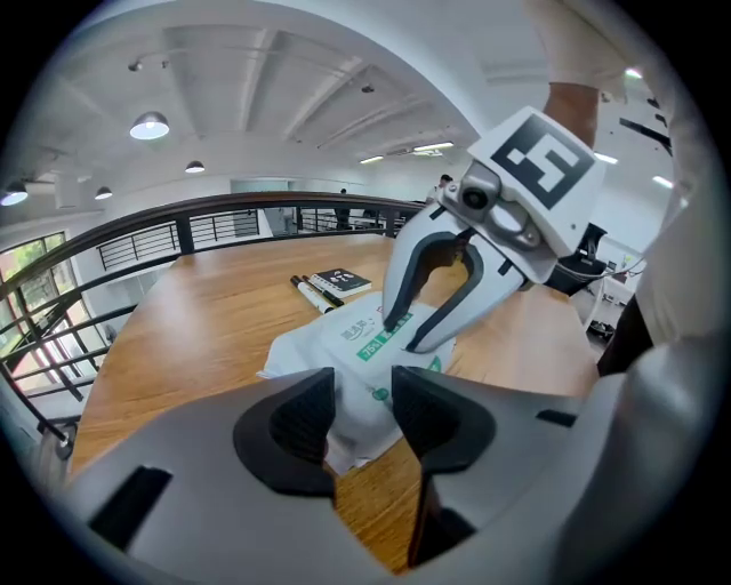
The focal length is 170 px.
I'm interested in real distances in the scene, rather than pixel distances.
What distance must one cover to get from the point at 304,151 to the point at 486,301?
7687 mm

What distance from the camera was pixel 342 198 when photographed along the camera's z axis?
37.47 inches

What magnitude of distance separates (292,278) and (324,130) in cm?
661.1

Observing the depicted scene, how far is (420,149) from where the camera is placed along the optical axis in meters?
4.174

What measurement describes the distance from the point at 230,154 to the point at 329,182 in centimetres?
385.0

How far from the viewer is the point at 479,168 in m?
0.094

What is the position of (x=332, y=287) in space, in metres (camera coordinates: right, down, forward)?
(-0.056, 0.002, 0.311)

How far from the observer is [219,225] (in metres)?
4.589

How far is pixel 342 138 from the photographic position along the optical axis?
485.9cm

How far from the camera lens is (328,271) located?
0.381m

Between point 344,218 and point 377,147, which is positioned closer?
point 344,218

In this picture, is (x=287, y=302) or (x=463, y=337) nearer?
(x=463, y=337)

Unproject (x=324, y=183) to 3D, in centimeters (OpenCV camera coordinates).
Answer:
(-158.1, -421.3, 633.0)

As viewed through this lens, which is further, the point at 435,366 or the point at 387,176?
the point at 387,176

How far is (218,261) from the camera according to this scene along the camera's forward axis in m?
0.453

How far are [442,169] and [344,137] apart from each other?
11.446 ft

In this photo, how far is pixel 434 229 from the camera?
131 millimetres
